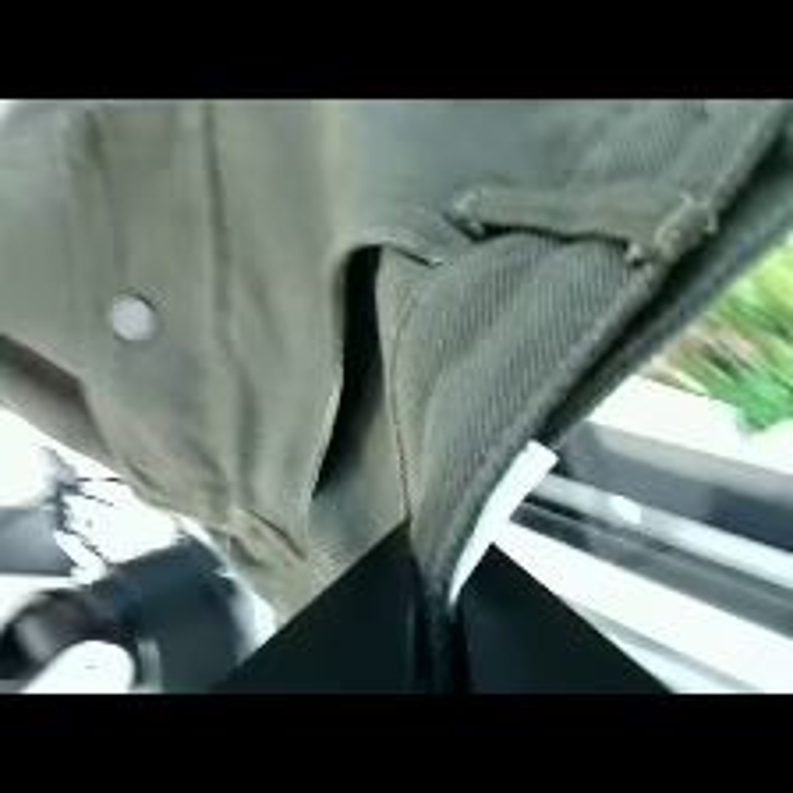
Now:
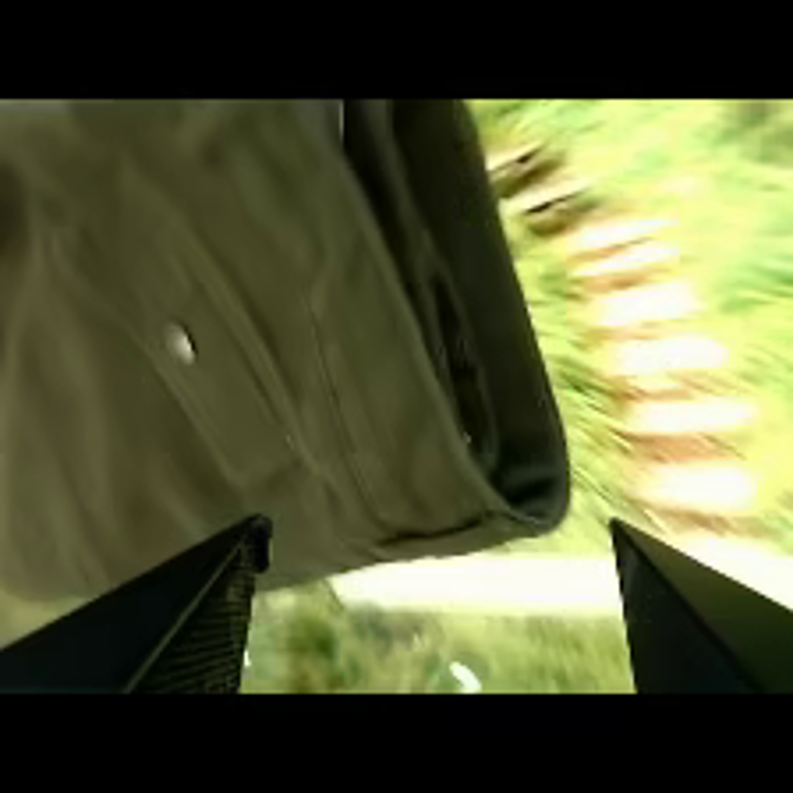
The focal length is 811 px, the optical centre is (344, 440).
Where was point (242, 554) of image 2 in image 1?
on the gripper
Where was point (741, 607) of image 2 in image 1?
on the gripper
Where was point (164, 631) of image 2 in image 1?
on the gripper
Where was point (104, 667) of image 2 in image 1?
on the gripper
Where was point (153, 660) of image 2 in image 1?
on the gripper
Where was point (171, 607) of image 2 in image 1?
on the gripper
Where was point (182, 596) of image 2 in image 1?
on the gripper
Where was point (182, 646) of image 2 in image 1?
on the gripper
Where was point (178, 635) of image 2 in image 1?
on the gripper
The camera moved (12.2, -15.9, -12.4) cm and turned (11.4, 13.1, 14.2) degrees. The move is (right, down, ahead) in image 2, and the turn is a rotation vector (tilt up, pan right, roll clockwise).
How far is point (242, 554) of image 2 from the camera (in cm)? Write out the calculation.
Same point in image 1: it moves with the camera, so can't triangulate
Depth: about 15.2 cm
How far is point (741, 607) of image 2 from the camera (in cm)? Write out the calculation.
Same point in image 1: it moves with the camera, so can't triangulate
Depth: about 12.3 cm
